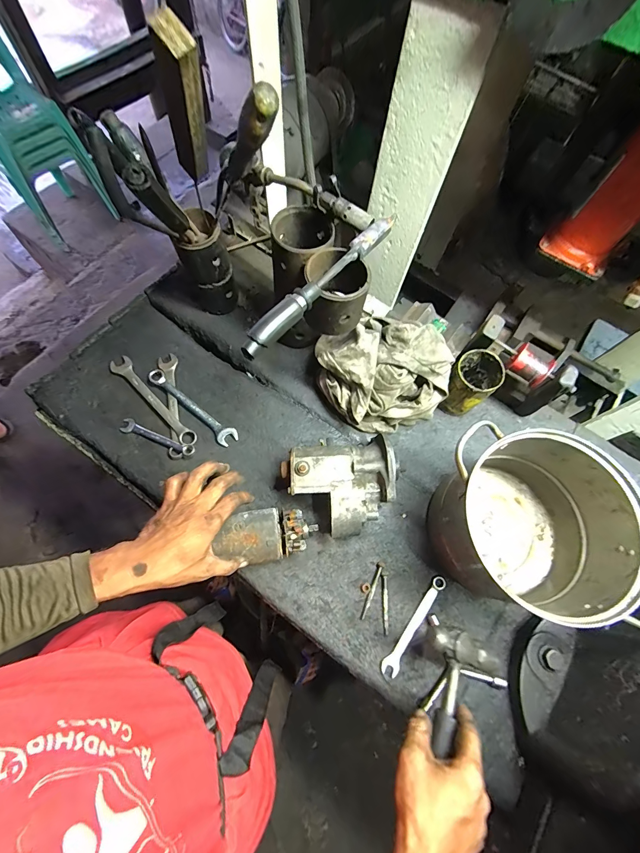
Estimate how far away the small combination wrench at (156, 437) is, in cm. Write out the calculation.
Edges: (122, 424), (193, 453)
True span across the view ≈ 13.3 cm
Apparent span = √((193 − 122)² + (453 − 424)²) = 77 px
Focal length ≈ 340 px
Depth = focal length × true span / apparent span = 340 × 13.3 / 77 = 58.7 cm
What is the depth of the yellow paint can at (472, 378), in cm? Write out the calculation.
Edges: (483, 349), (461, 416)
True span across the view ≈ 12.2 cm
Apparent span = √((483 − 461)² + (416 − 349)²) = 71 px
Depth = focal length × true span / apparent span = 340 × 12.2 / 71 = 58.4 cm
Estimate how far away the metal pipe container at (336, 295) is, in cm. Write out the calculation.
Edges: (336, 247), (336, 336)
True span across the view ≈ 12.3 cm
Apparent span = 336 − 247 = 89 px
Depth = focal length × true span / apparent span = 340 × 12.3 / 89 = 47.0 cm
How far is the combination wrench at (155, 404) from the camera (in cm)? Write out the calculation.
Edges: (120, 361), (195, 442)
True span across the view ≈ 19.7 cm
Apparent span = √((195 − 120)² + (442 − 361)²) = 110 px
Depth = focal length × true span / apparent span = 340 × 19.7 / 110 = 60.9 cm
